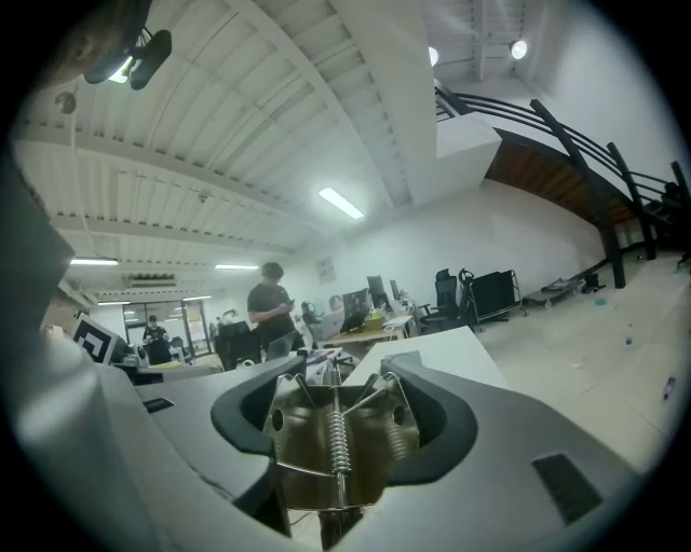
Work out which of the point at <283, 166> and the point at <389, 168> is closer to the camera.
The point at <283, 166>.
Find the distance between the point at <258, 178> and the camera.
2.11 m.
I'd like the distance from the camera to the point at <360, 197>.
3.39 m.
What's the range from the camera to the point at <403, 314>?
2.12 m.
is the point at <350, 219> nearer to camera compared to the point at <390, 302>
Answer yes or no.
No.
